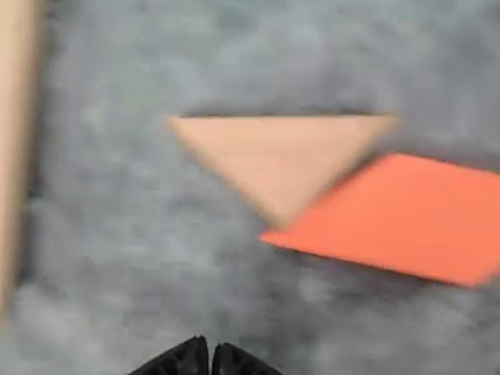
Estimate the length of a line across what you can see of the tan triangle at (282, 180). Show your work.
Actual span ≈ 2.3 cm
Endpoints: (282, 117), (283, 225)
Apparent span = √((283 − 282)² + (225 − 117)²) = 108 px
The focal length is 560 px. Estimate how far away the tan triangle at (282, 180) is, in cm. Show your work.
Distance = focal length × actual span ÷ apparent span = 560 × 2.3 ÷ 108 = 11.9 cm
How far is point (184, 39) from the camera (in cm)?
12.3
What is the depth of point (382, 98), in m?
0.126
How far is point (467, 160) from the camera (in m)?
0.128
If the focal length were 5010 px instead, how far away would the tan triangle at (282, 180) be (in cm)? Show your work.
Distance = focal length × actual span ÷ apparent span = 5010 × 2.3 ÷ 108 = 106.7 cm
